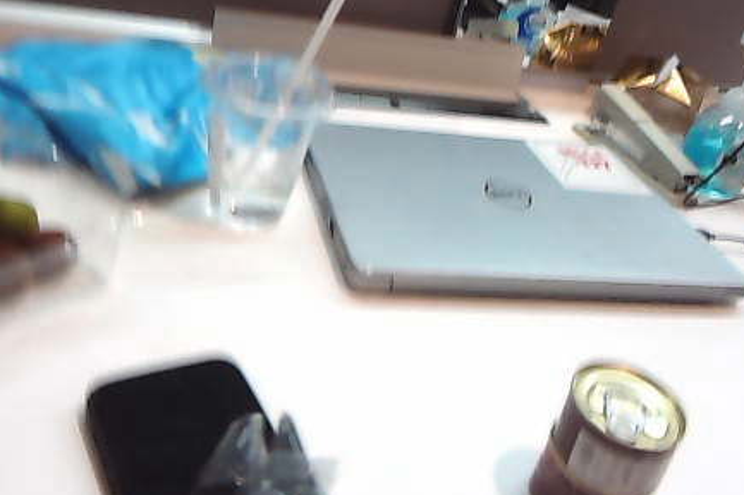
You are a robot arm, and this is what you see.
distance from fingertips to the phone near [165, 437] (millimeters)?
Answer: 309 millimeters
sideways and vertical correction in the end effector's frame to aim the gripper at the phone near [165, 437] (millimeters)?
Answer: left: 77 millimeters and down: 229 millimeters
